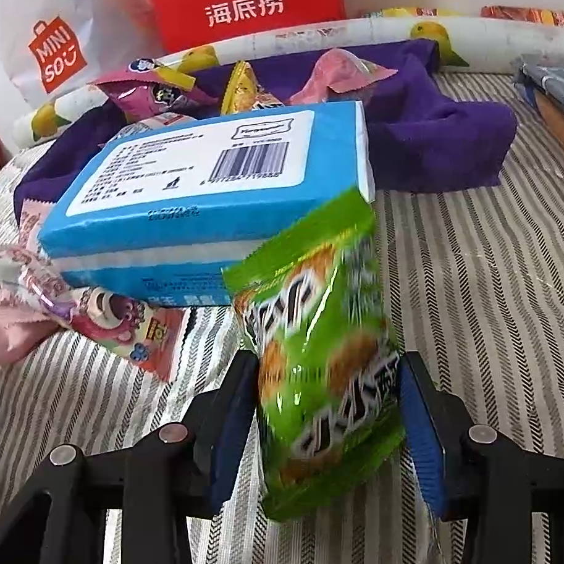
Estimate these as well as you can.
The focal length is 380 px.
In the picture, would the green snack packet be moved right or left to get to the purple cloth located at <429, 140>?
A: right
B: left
A
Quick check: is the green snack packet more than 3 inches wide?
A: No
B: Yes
A
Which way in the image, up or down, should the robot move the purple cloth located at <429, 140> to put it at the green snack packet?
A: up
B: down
B
